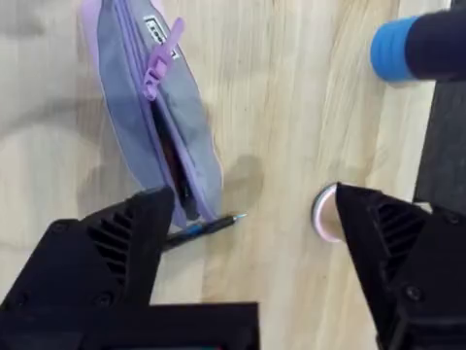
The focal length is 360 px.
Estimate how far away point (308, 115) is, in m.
0.431
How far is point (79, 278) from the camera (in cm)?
14.3
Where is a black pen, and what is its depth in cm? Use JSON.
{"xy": [200, 229], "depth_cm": 40.1}
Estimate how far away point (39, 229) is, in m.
0.345
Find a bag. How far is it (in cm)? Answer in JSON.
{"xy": [156, 112], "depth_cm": 26.8}
